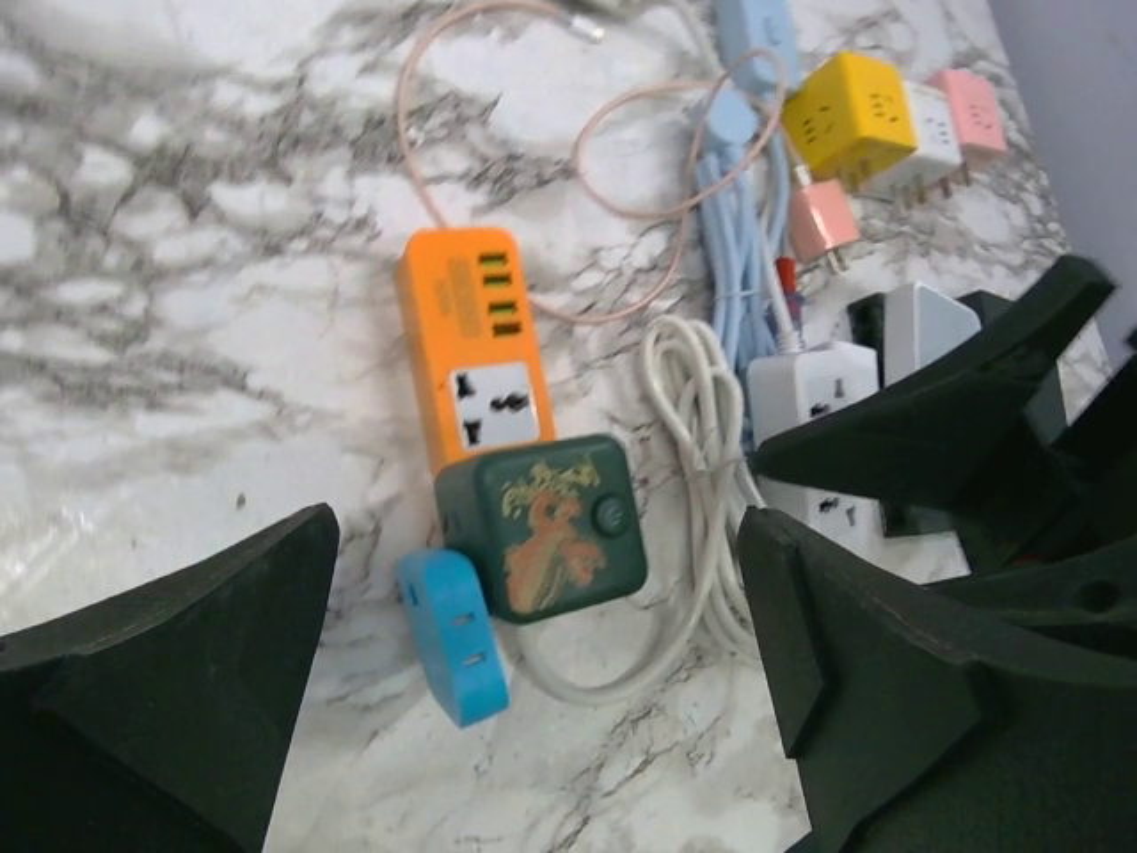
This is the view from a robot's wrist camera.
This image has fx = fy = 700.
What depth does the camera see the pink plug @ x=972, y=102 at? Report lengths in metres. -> 0.499 m
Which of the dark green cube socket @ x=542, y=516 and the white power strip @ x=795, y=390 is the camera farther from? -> the white power strip
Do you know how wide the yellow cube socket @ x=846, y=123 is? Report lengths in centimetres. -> 7.7 cm
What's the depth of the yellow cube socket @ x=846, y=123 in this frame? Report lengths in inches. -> 16.9 in
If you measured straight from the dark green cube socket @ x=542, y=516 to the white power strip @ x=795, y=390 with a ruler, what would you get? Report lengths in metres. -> 0.181 m
